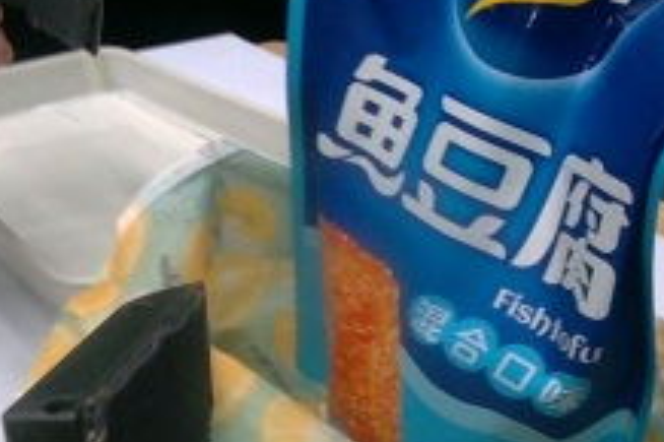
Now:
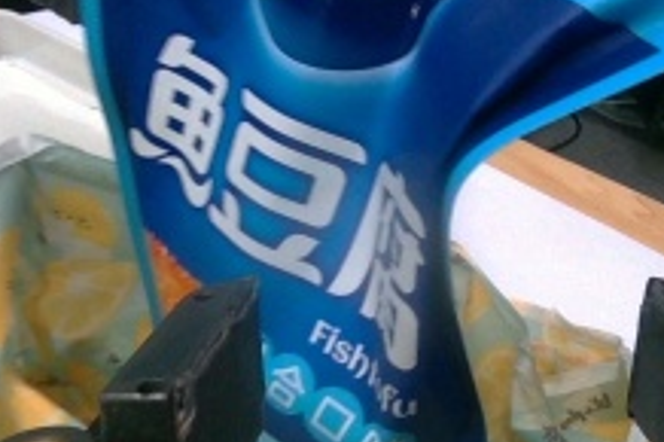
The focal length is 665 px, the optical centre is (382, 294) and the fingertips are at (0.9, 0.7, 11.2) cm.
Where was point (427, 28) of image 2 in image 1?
[617, 45]
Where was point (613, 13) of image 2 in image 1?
out of view
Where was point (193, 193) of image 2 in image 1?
[382, 185]
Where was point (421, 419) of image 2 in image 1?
[601, 366]
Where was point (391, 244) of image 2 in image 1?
[585, 216]
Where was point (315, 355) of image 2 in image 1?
[498, 317]
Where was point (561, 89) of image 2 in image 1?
out of view
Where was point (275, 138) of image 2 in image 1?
[475, 134]
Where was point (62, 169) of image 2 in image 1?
[244, 171]
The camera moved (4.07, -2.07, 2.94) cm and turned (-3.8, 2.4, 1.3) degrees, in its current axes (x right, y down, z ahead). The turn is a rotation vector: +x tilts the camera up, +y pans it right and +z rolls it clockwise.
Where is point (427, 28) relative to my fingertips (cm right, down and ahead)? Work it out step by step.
Same point in image 1: (617, 45)
Lens distortion: small
With the camera's turn undone = (617, 45) rotated by (3.8, -2.4, -1.3) degrees = (586, -8)
Disparity in x = 586 - 427 = 159 px
Pixels from centre = 586 - 382 = 204 px
Depth = (focal length * move right - pixels from centre * move ahead) / disparity = (665 * 4.07 - 204 * 2.94) / 159 = (2706.55 - 599.76) / 159 = 2106.79 / 159 = 13.3 cm
Right of the camera = (x - centre x) * depth / focal length = (427 - 382) * 13.3 / 665 = 0.9 cm
Down from the camera = (y - centre y) * depth / focal length = (28 - 294) * 13.3 / 665 = -5.3 cm
Offset = (right, down, depth) - fingertips = (0.9, -5.3, 13.3) - (0.9, 0.7, 11.2) = (0.0, -6.0, 2.1) cm
Between the fingers? no
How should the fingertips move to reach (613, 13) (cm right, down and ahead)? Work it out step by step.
Same point in image 1: out of view, so can't triangulate
Depth ~ 10.0 cm
Right of the camera = (x - centre x) * depth / focal length = (613 - 382) * 10.0 / 665 = 3.5 cm
Down from the camera = (y - centre y) * depth / focal length = (13 - 294) * 10.0 / 665 = -4.2 cm
Offset = (right, down, depth) - fingertips = (3.5, -4.2, 10.0) - (0.9, 0.7, 11.2) = (2.6, -4.9, -1.2) cm
Between the fingers? no
